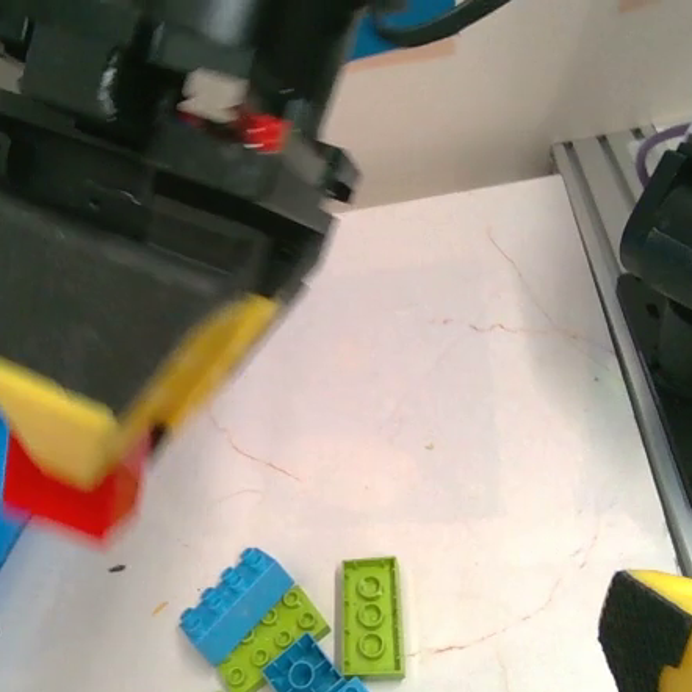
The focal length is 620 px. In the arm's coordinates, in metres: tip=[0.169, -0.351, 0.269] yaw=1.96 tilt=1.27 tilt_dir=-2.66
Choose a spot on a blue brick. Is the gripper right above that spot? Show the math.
Blue brick: at (252, 586)
Where the gripper would land: below the picture
Error right in the picture: about -0.089 m
Error up in the picture: about 0.122 m
Picture right, in the arm's axes = (cos(yaw), sin(yaw)) = (cos(1.96), sin(1.96)) = (-0.379, 0.925)
Picture up, in the arm's axes = (-sin(yaw), cos(yaw)) = (-0.925, -0.379)
Move = error right * picture right + error up * picture up = -0.089 * (-0.379, 0.925) + 0.122 * (-0.925, -0.379) = (-0.079, -0.129) m
Goal = tip + move = (0.169, -0.351) + (-0.079, -0.129) = (0.090, -0.480) m
Length of the move = sqrt((-0.079)^2 + (-0.129)^2) = 0.151 m
Lined up (within 0.02 m)? 0.151 >= 0.02, so no
